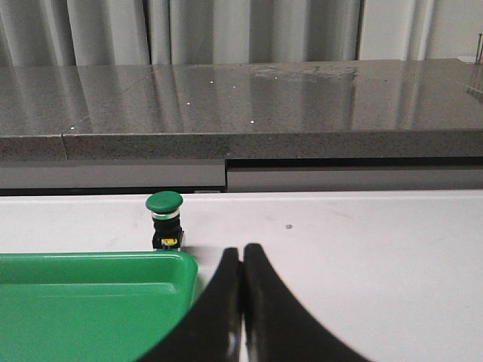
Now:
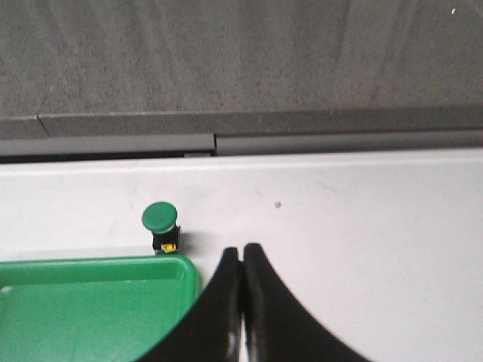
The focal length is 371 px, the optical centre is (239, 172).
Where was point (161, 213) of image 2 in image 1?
[165, 196]
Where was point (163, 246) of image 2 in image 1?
[163, 240]
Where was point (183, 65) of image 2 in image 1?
[200, 111]
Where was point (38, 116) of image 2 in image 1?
[63, 135]
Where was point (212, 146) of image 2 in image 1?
[223, 183]
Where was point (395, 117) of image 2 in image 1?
[403, 143]
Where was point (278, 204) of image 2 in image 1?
[289, 226]
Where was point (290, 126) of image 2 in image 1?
[299, 151]
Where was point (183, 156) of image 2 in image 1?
[193, 192]
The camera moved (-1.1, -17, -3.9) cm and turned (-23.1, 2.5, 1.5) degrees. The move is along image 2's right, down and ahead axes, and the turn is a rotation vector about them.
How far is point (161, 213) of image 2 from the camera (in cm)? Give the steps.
Match in image 1: (165, 196)
Lens distortion: small
Without the rotation = (165, 196) rotated by (23.1, -2.5, -1.5) degrees = (142, 43)
Disparity in y = 43 - 213 = -170 px
Pixels from centre = 43 - 172 = -129 px
Depth = (focal length * move down - pixels from centre * move ahead) / disparity = (371 * (-17) - (-129) * (-3.9)) / (-170) = (-6307 - 503.1) / (-170) = -6810.1 / (-170) = 40.1 cm
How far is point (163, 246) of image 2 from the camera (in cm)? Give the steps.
Match in image 1: (163, 240)
Lens distortion: small
Without the rotation = (163, 240) rotated by (23.1, -2.5, -1.5) degrees = (145, 90)
Disparity in y = 90 - 246 = -156 px
Pixels from centre = 90 - 172 = -82 px
Depth = (focal length * move down - pixels from centre * move ahead) / disparity = (371 * (-17) - (-82) * (-3.9)) / (-156) = (-6307 - 319.8) / (-156) = -6626.8 / (-156) = 42.5 cm
